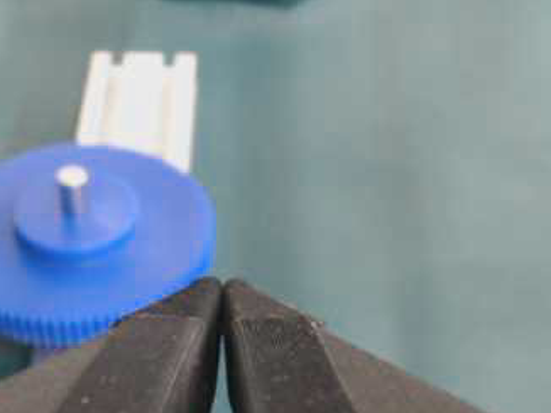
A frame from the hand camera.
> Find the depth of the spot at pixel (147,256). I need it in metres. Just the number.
0.485
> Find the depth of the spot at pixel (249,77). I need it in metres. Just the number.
0.716
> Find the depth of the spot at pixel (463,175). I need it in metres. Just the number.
0.640
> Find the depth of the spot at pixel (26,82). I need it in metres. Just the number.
0.697
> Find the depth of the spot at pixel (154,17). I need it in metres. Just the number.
0.779
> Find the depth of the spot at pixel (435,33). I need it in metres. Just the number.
0.777
